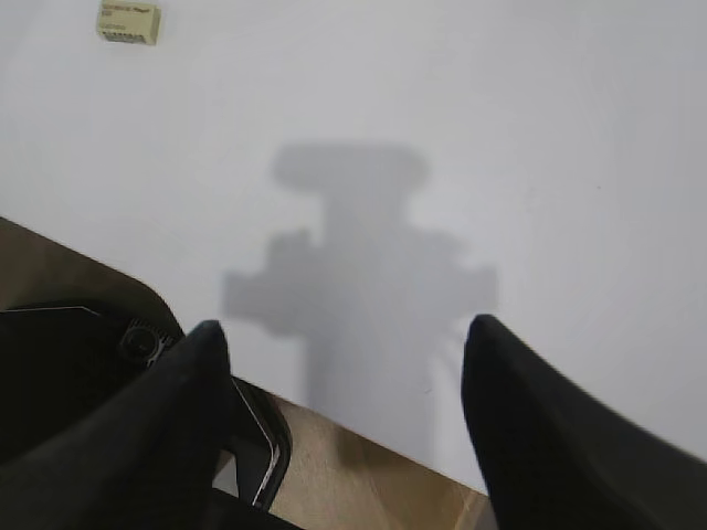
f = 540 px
From the viewpoint of this photo, the point at column 612, row 343 is 29.9 cm away.
The point at column 682, row 284 sits 30.8 cm from the camera.
The point at column 145, row 447 appears at a camera distance of 7.5 cm.
Measured in 3D, the distance from the point at column 588, row 144 to the point at column 612, row 343 is 11.6 cm.
The estimated distance from the point at column 653, row 380 to the point at column 460, row 148 is 16.6 cm.
The point at column 653, row 380 appears at a camera distance of 29.6 cm.
